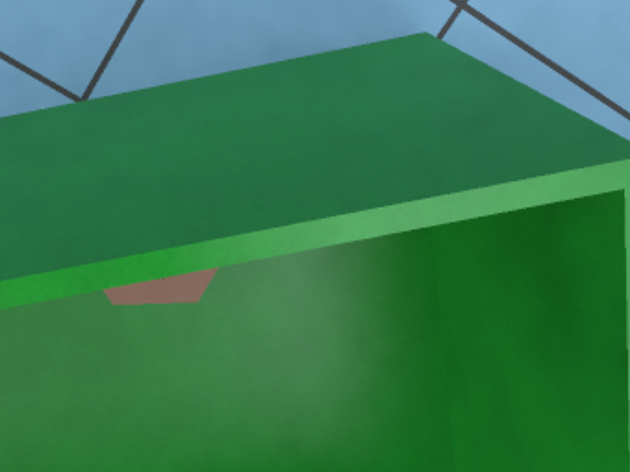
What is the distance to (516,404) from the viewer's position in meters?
0.162

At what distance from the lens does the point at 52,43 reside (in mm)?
176

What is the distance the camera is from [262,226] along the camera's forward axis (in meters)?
0.105

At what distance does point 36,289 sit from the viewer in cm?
10.2

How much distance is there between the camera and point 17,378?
0.192 metres

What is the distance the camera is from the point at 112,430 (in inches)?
7.83

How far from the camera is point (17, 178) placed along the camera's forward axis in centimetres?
13.7

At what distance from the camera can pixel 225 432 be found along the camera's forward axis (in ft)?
0.667
